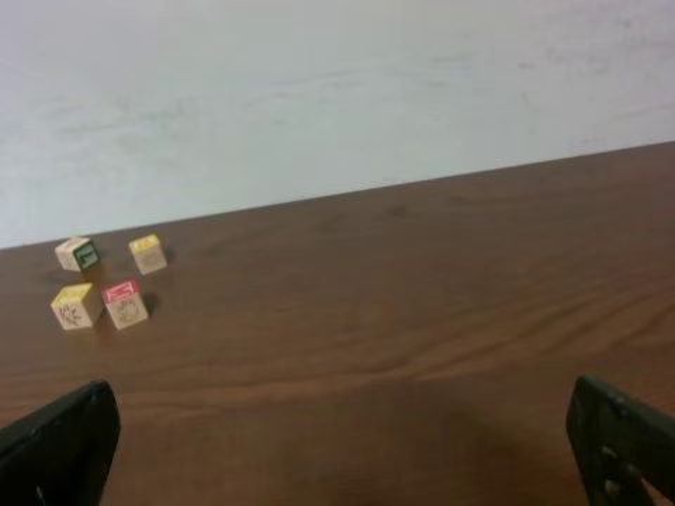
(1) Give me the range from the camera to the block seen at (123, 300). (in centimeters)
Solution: 41.1 cm
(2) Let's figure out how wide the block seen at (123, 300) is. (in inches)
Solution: 1.2 in
